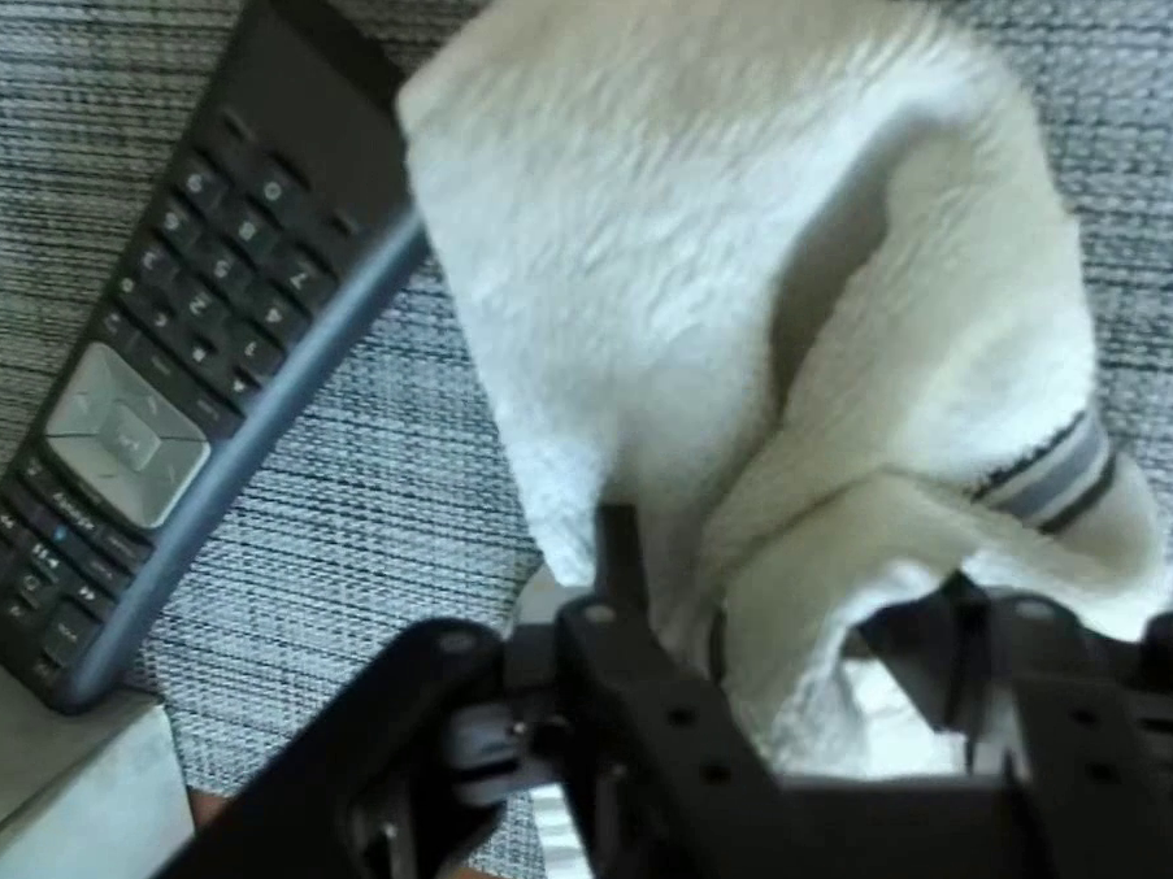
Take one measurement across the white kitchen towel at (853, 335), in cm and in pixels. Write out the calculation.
Real size ≈ 9.4 cm
Edges: (505, 456), (1081, 256)
Size in pixels = sqrt((1081 - 505)^2 + (456 - 256)^2) = 610 px
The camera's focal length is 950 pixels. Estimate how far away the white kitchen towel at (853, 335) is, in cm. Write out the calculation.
Distance from the camera = focal length * real size / size in pixels = 950 * 9.4 / 610 = 14.6 cm
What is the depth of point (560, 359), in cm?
15.3
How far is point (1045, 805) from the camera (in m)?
0.084
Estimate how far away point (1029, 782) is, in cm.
8.8
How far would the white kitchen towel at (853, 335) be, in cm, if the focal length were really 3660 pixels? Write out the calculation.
Distance from the camera = focal length * real size / size in pixels = 3660 * 9.4 / 610 = 56.4 cm
